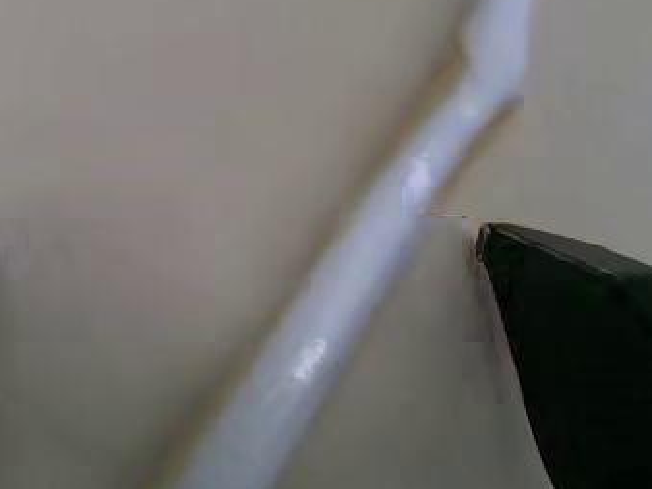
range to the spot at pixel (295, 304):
10.1 cm.
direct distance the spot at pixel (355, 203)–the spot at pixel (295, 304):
1.6 cm.
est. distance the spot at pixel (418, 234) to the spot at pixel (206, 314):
3.0 cm.
